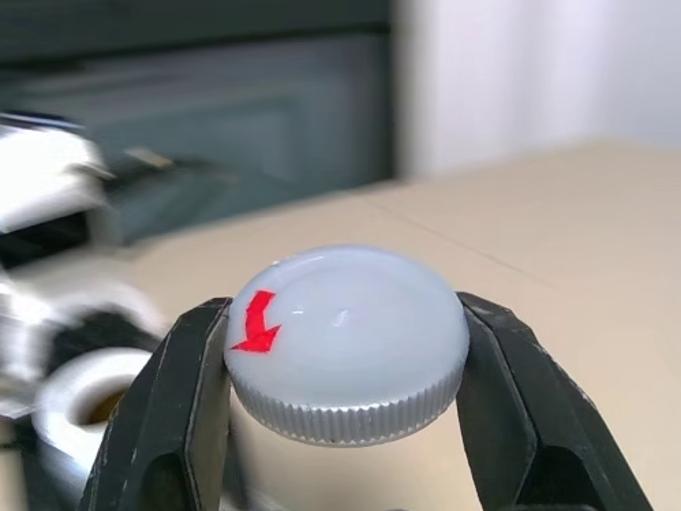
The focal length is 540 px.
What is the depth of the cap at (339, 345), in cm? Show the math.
Actual span ≈ 4.9 cm
Edges: (225, 345), (467, 345)
Apparent span = 467 − 225 = 242 px
Depth = focal length × actual span ÷ apparent span = 540 × 4.9 ÷ 242 = 10.9 cm
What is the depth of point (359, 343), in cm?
10.6
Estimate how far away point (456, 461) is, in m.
0.370
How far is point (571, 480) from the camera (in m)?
0.075
